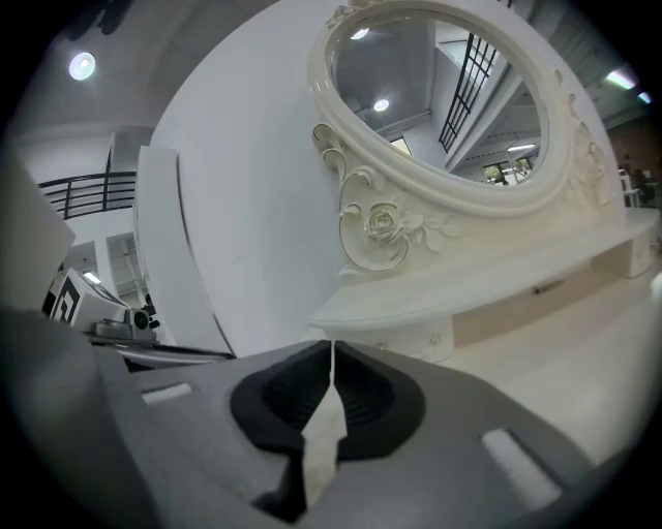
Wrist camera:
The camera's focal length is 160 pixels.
Input: For this image, determine the depth of the spot at x=209, y=347.
Output: around 25.1 inches
Input: Compare the depth of the spot at x=360, y=279 and the spot at x=283, y=185. Which is farther?
Output: the spot at x=283, y=185
Input: which is nearer, the spot at x=199, y=342 or the spot at x=250, y=235
Output: the spot at x=250, y=235
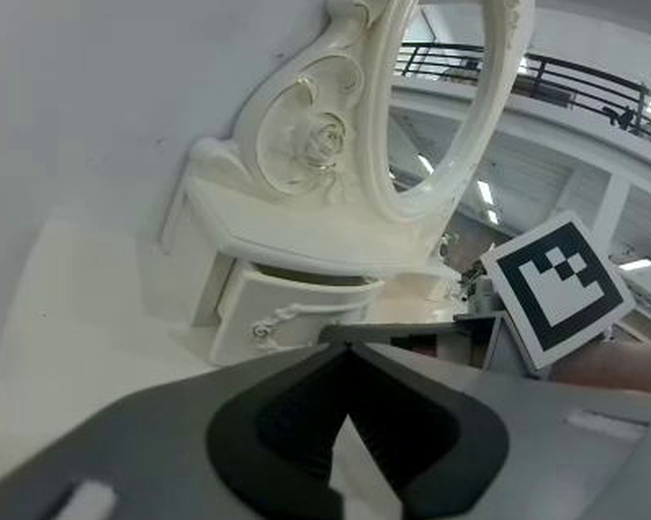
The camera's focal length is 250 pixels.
Input: For this image, determine the depth of the spot at x=426, y=30.
Output: around 116.8 inches
Input: Compare the depth of the spot at x=538, y=360 and the spot at x=309, y=164. Which is farther?
Output: the spot at x=309, y=164
Input: which is nearer, the spot at x=148, y=326 or the spot at x=262, y=206
Output: the spot at x=148, y=326
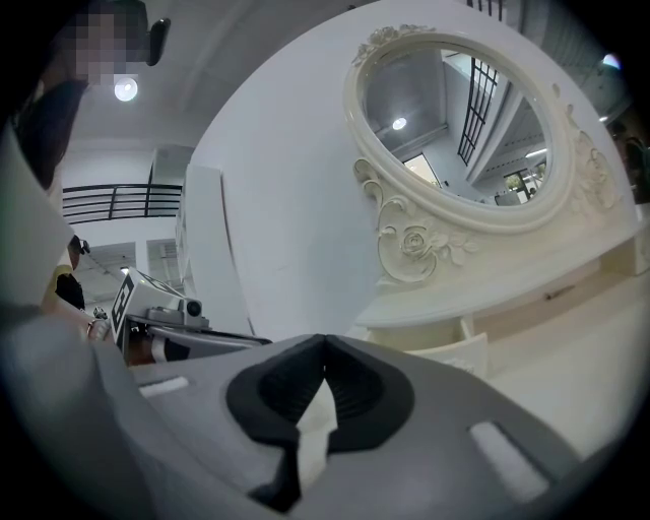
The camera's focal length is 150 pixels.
Input: For this image, determine the depth of the spot at x=218, y=239.
Output: around 32.5 inches
Input: Compare the depth of the spot at x=243, y=212 and the spot at x=271, y=353. Which is farther?
Output: the spot at x=243, y=212
Input: which is nearer, the spot at x=394, y=258 or the spot at x=457, y=287
Output: the spot at x=457, y=287
